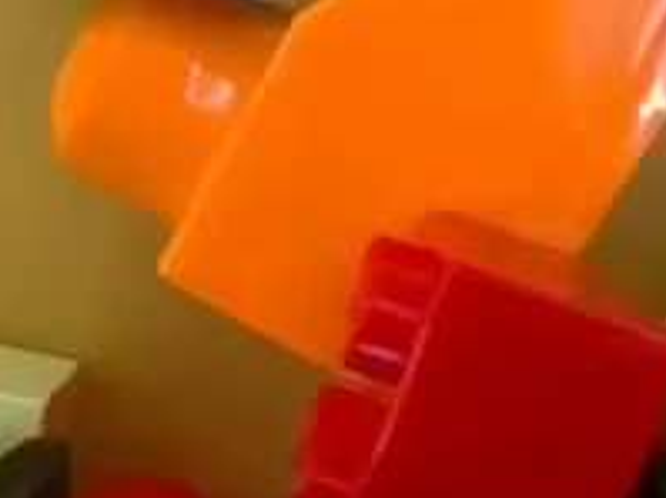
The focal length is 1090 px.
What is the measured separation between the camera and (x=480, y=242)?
0.309ft

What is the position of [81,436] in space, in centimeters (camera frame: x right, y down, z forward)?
(-3.7, 2.7, 15.5)

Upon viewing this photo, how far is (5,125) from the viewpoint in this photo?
14.8cm

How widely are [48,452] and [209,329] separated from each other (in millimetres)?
55

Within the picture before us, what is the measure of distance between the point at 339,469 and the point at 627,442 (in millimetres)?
22

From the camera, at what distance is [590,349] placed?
85 mm

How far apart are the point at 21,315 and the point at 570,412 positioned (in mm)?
92

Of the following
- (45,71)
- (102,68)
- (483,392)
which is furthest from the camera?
(45,71)

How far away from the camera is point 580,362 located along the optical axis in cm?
8.5

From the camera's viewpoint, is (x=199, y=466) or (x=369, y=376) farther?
(x=199, y=466)

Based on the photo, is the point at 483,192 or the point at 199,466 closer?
the point at 483,192

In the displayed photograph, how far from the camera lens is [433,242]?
0.089 meters

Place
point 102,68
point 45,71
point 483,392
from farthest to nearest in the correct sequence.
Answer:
1. point 45,71
2. point 102,68
3. point 483,392

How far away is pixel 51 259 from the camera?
151 mm

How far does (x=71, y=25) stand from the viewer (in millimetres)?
146

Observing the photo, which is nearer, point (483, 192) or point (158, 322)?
point (483, 192)

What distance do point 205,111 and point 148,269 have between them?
0.043m

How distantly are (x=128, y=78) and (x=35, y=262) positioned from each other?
0.154 ft

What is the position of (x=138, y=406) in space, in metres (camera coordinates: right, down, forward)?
(-0.028, 0.023, 0.154)

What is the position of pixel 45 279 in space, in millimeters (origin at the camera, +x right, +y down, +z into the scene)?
(-41, 4, 152)

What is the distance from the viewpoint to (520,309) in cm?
8.4

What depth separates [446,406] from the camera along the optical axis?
8.6 centimetres
